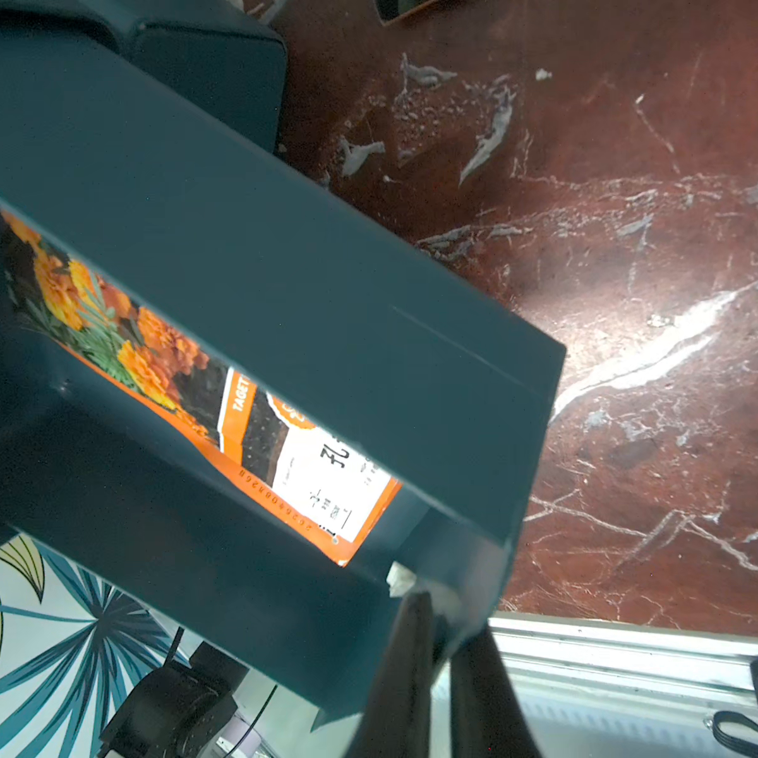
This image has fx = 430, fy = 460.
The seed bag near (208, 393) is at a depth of 16 centimeters.
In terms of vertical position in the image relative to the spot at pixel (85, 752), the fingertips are further up.
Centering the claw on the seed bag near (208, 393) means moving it 9 centimeters to the left and 1 centimeter up.
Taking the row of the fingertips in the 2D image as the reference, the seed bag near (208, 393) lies above it.
